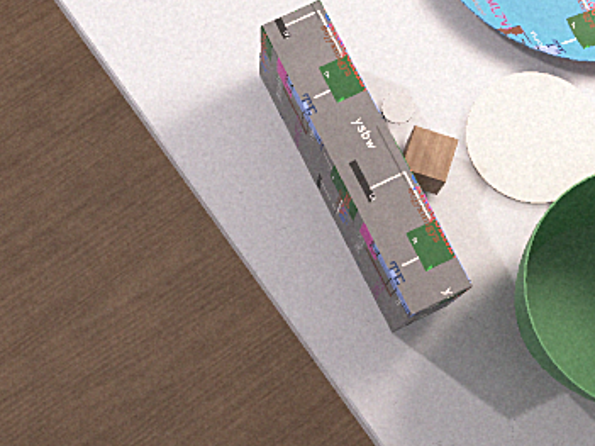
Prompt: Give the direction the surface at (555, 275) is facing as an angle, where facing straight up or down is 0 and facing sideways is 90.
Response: 0 deg

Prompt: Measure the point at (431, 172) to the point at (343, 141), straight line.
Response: 8.5 cm

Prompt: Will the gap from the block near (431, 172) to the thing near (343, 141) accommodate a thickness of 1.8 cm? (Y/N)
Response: N

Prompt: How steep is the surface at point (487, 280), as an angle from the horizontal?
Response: 0 deg

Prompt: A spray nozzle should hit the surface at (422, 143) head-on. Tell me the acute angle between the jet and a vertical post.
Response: 0 deg

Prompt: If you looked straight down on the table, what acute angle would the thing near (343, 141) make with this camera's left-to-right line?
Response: 64 deg

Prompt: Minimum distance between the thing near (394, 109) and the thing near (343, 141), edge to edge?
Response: 2.5 cm

